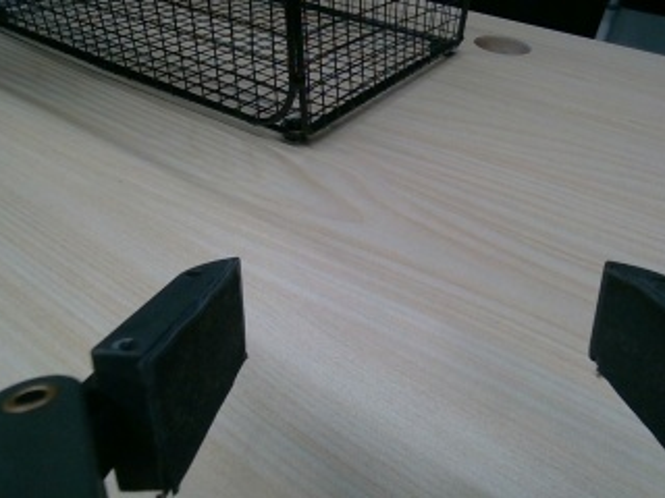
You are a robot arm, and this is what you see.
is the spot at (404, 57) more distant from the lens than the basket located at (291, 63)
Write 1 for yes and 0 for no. 1
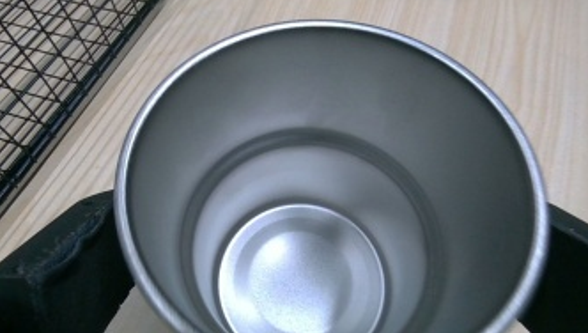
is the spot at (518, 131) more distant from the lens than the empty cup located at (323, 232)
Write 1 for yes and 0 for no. 0
